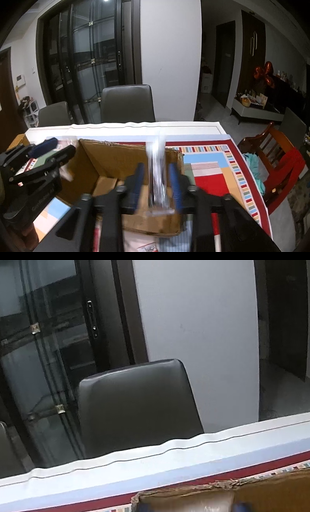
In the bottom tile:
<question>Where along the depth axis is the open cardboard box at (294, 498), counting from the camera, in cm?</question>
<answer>Somewhere near 19.3 cm.</answer>
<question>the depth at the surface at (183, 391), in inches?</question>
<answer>I'd say 30.5 in.</answer>
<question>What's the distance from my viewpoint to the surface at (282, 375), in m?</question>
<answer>Depth: 2.662 m.</answer>
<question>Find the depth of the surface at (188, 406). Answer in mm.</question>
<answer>I'd estimate 772 mm.</answer>
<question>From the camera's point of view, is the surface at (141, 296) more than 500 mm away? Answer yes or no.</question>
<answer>yes</answer>
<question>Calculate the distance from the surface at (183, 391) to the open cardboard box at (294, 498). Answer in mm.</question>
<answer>Roughly 592 mm.</answer>
